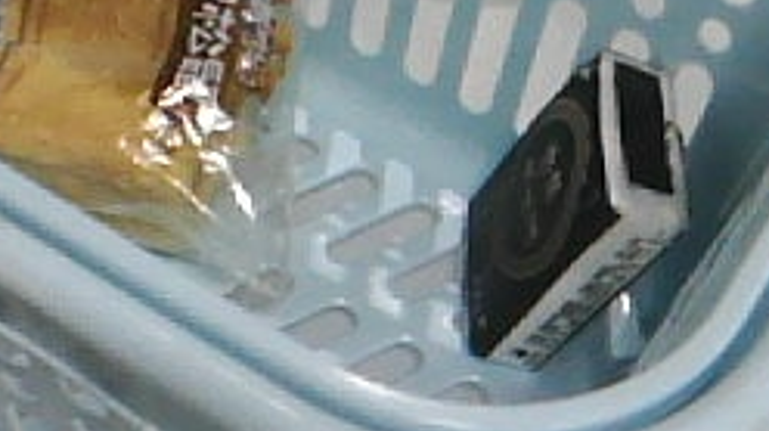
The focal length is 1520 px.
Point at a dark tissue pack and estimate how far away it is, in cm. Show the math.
Position in the image: (578, 209)
Edges: (468, 335), (667, 106)
Span in pixels = sqrt((667 - 468)^2 + (335 - 106)^2) = 303 px
Real span: about 8.2 cm
Distance from the camera = focal length * real span / span in pixels = 1520 * 8.2 / 303 = 41.1 cm
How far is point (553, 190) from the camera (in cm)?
39.1
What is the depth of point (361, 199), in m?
0.459
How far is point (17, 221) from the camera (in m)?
0.228
